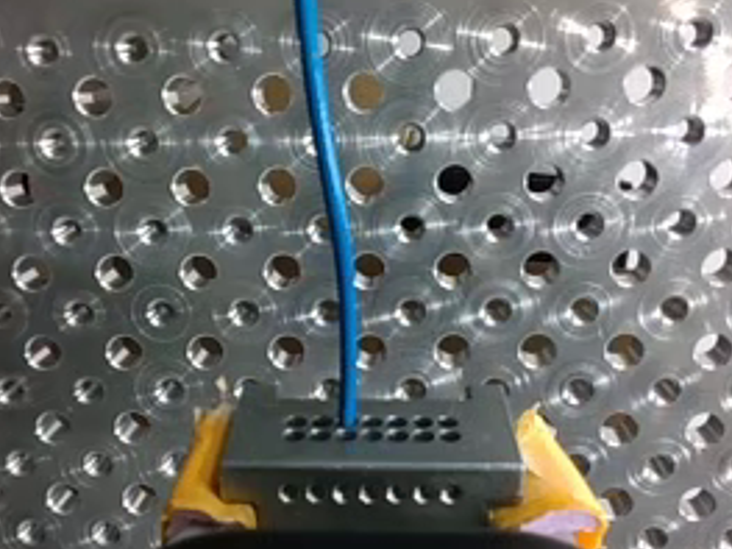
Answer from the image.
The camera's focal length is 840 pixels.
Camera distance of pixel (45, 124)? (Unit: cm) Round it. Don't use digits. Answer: Nineteen centimetres.
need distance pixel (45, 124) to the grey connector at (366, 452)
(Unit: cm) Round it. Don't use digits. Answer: Twelve centimetres.
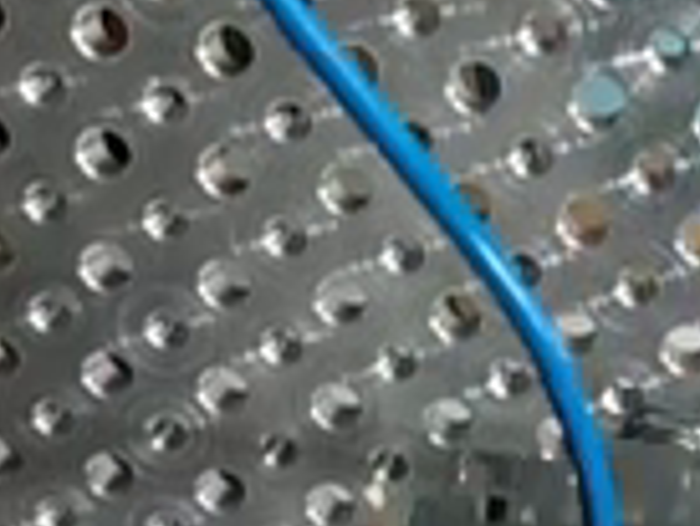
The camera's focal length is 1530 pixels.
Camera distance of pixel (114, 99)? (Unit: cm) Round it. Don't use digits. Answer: Twenty-seven centimetres.
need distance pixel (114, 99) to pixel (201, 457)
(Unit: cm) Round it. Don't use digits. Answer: Seven centimetres.
